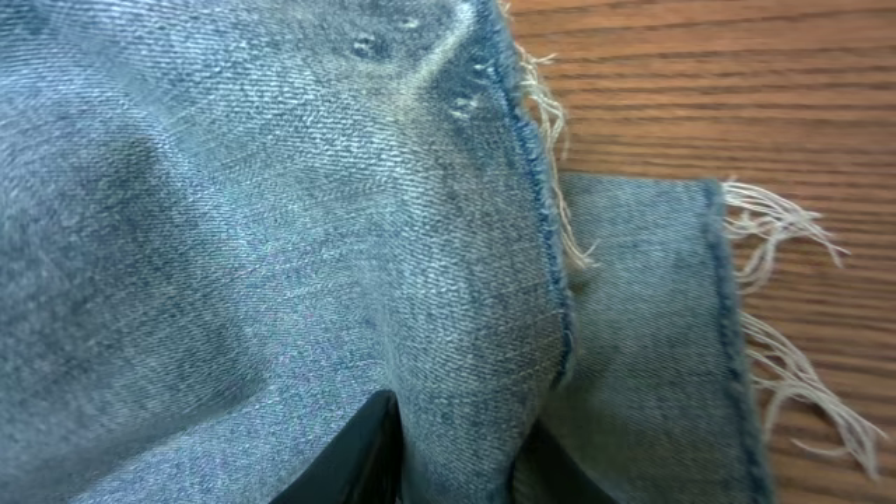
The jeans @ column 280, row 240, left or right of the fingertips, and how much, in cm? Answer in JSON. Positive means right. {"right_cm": -3.9}
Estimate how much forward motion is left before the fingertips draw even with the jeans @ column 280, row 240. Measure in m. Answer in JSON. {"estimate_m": 0.027}
